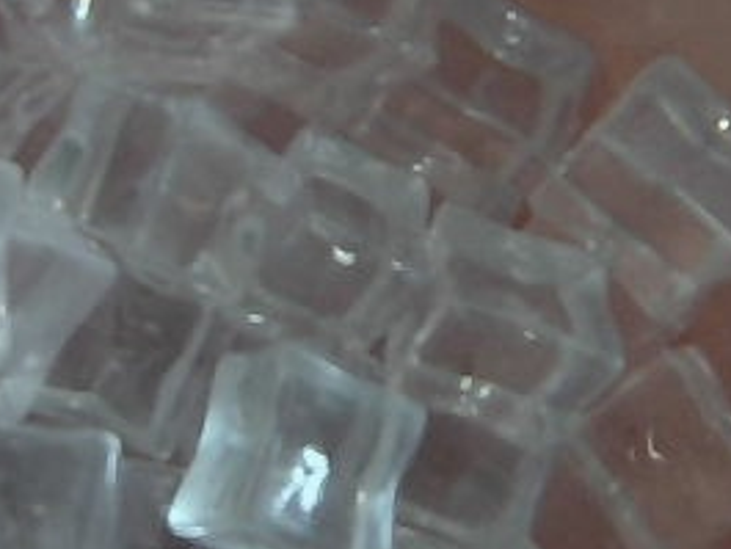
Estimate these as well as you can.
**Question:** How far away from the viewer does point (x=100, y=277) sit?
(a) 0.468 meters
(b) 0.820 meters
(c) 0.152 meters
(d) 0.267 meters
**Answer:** c

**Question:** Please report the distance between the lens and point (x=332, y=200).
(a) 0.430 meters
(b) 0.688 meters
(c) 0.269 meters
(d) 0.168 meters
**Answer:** d

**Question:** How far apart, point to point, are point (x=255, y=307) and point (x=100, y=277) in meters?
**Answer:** 0.022 meters

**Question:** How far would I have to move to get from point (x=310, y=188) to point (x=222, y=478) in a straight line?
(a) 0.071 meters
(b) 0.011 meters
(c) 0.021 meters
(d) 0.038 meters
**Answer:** d

